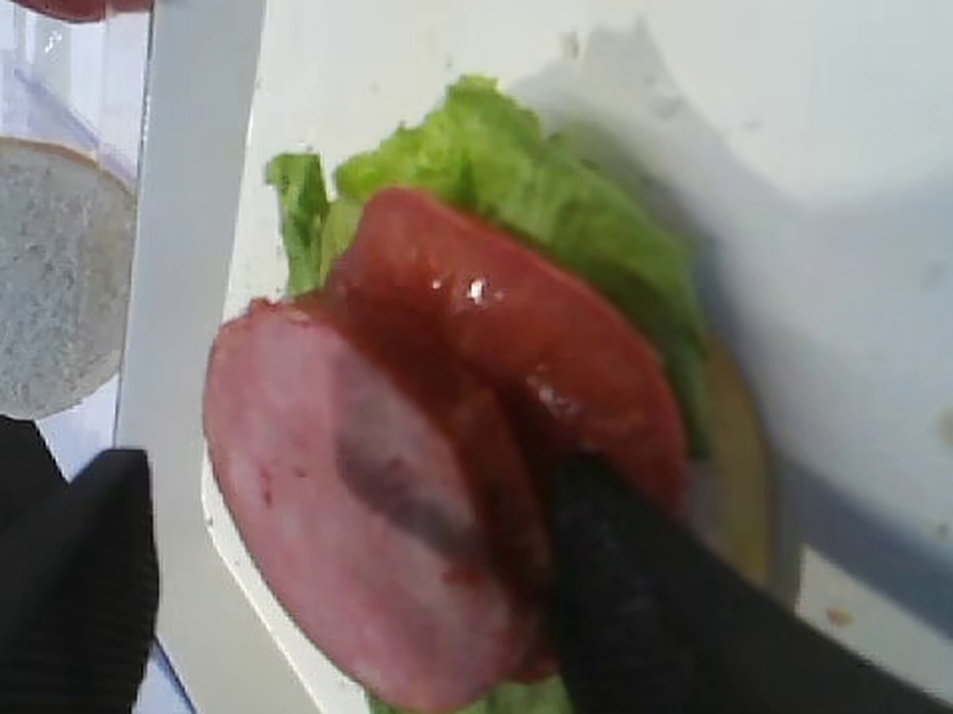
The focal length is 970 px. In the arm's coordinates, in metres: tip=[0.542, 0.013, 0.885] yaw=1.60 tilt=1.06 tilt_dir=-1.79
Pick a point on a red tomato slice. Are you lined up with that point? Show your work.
Red tomato slice: pixel (562, 357)
Going straight down, the gripper lands at: (411, 509)
Error right in the image ≈ 0.010 m
Error up in the image ≈ 0.021 m
Image right, in the arm's axes = (cos(yaw), sin(yaw)) = (cos(1.60), sin(1.60)) = (-0.029, 1.000)
Image up, in the arm's axes = (-sin(yaw), cos(yaw)) = (-1.000, -0.029)
Move = error right × image right + error up × image up = 0.010 × (-0.029, 1.000) + 0.021 × (-1.000, -0.029) = (-0.021, 0.009) m
Target = tip + move = (0.542, 0.013) + (-0.021, 0.009) = (0.521, 0.022) m
Length of the move = √((-0.021)² + 0.009²) = 0.023 m
Lined up (within 0.02 m)? 0.023 ≥ 0.02, so no
